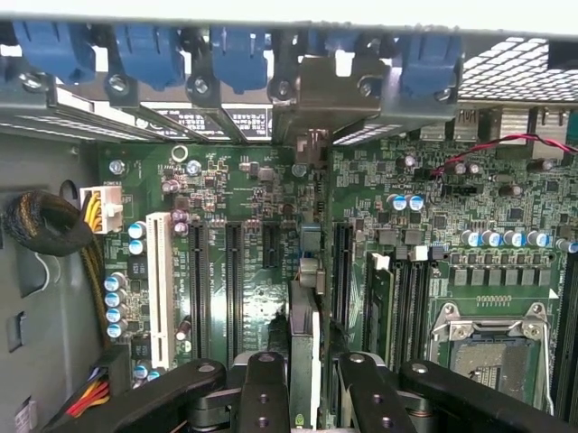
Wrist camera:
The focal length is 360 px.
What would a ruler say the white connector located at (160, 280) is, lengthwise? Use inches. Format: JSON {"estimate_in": 3.4}
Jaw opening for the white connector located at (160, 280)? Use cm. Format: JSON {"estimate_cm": 1.3}
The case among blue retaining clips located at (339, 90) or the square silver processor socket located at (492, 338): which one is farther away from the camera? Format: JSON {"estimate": "square silver processor socket"}
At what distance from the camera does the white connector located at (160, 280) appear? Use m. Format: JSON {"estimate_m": 0.193}
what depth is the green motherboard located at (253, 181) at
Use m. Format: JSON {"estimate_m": 0.200}
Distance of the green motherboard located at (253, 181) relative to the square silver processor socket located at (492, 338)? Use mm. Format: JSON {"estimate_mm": 174}
